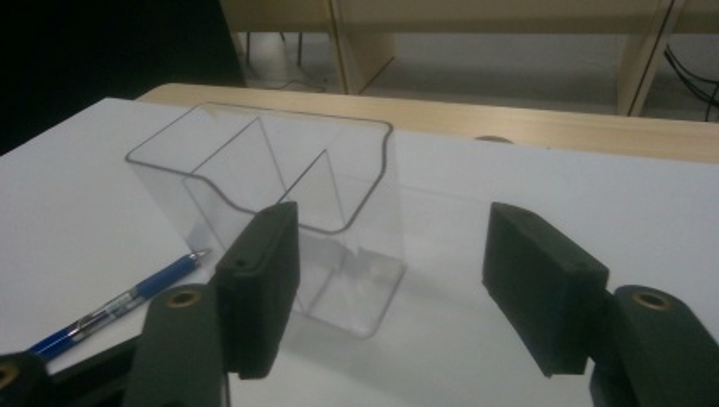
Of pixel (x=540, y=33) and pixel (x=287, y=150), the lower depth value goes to pixel (x=287, y=150).
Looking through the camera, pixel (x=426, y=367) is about 188 mm away.
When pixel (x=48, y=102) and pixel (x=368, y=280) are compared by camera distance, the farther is pixel (x=48, y=102).
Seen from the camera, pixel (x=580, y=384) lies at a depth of 171 mm.
